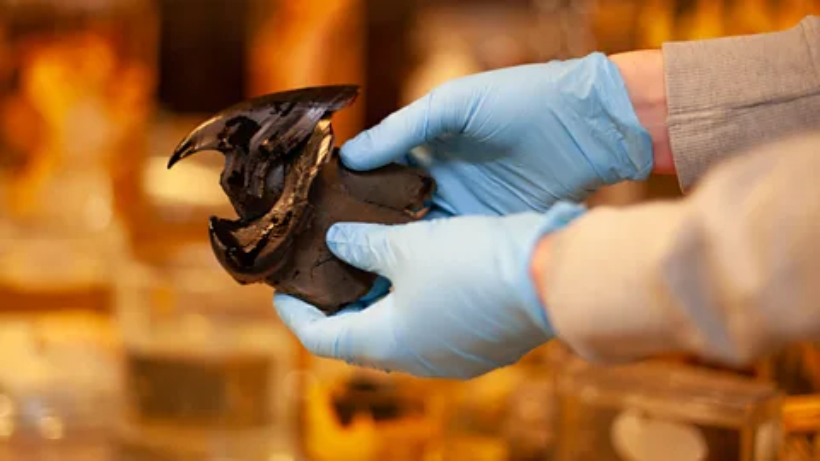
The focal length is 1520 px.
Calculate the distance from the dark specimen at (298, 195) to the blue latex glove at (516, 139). 13.8 cm.
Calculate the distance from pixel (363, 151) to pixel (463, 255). 10.0 cm.
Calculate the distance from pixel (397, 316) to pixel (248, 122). 12.6 cm.
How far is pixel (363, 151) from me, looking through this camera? 80.7 cm.
